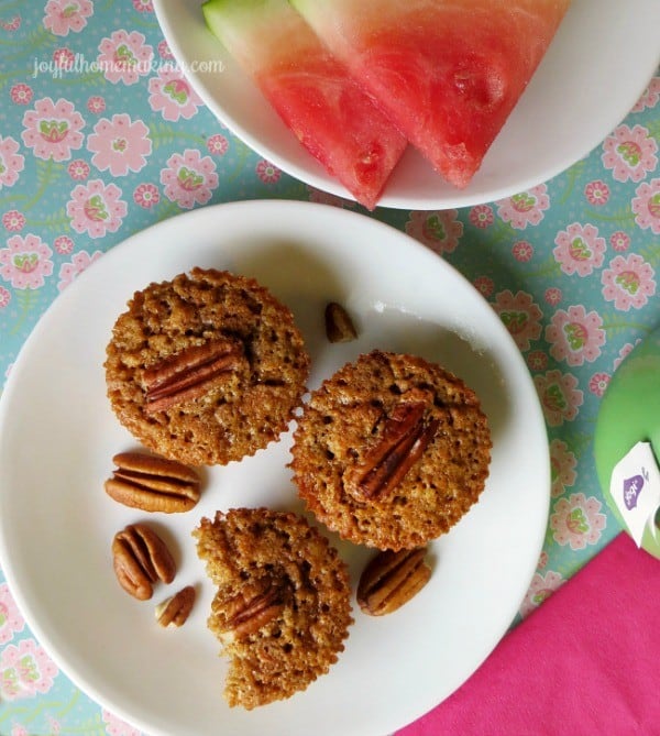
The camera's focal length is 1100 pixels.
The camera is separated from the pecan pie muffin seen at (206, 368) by 35.4 cm.
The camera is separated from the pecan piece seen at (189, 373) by 35.5 cm.
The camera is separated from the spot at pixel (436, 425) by 35.9 cm.
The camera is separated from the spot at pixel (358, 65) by 33.8 cm.
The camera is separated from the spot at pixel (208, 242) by 37.7 cm.
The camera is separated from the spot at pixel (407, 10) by 33.5 cm.
